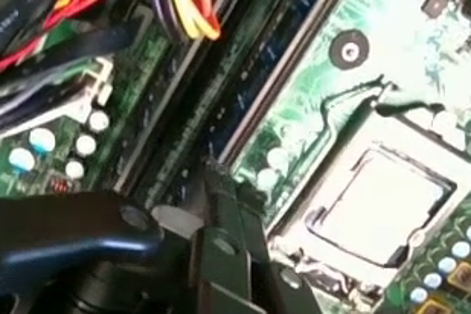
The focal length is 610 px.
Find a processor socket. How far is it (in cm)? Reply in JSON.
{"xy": [392, 180], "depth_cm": 19.3}
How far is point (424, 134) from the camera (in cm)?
18.7
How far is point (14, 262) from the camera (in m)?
0.089
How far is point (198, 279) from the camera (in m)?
0.103
